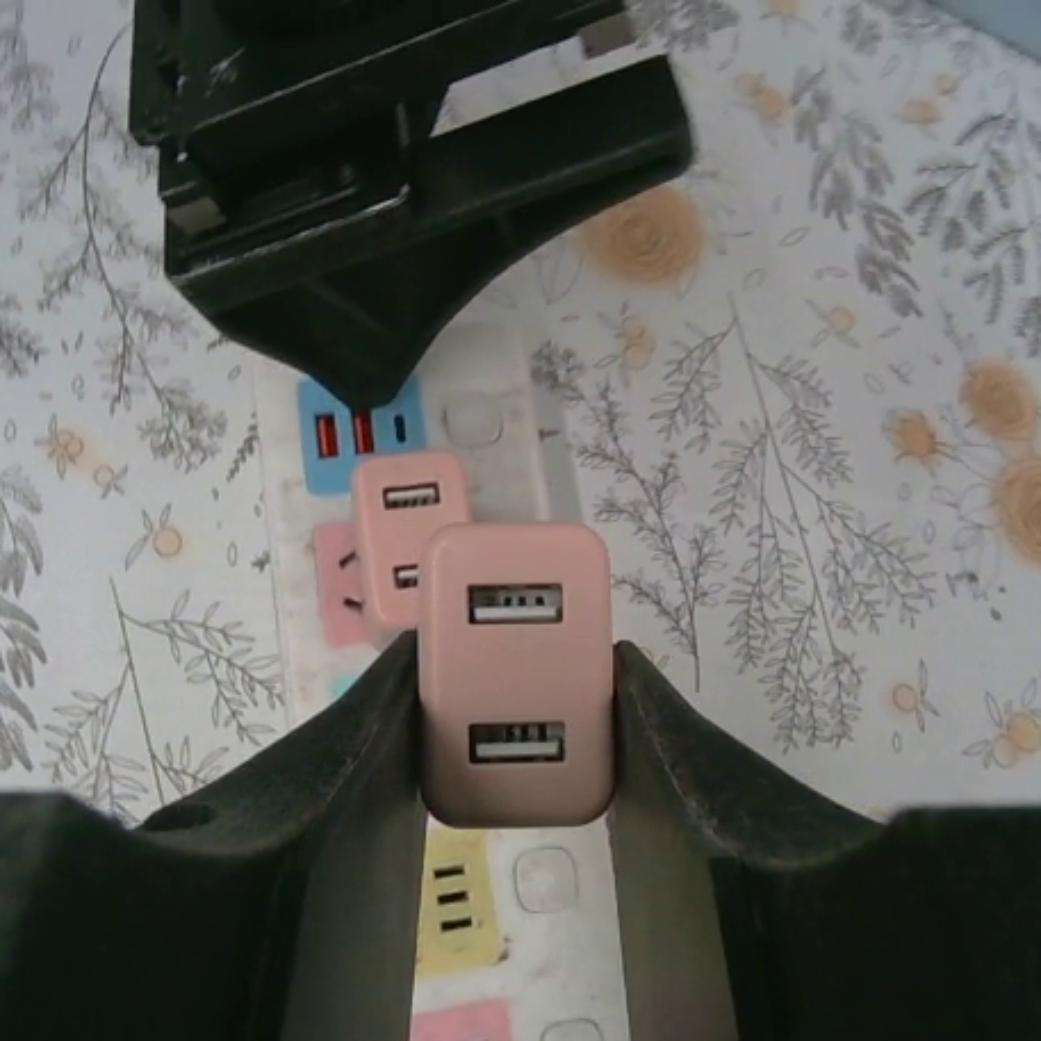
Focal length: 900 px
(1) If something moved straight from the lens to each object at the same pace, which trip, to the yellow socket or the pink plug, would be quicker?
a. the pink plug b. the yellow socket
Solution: a
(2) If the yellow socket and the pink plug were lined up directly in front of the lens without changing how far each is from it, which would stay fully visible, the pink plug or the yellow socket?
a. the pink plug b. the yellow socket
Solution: a
